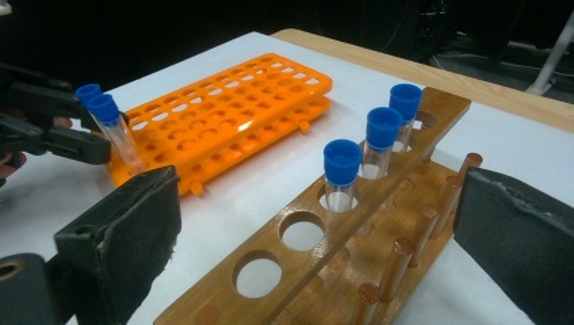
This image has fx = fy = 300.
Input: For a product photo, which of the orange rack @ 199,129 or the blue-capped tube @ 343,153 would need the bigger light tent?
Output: the orange rack
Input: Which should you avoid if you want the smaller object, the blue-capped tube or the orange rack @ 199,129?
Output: the orange rack
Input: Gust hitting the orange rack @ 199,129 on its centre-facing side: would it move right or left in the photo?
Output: left
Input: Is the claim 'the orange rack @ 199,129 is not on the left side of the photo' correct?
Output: no
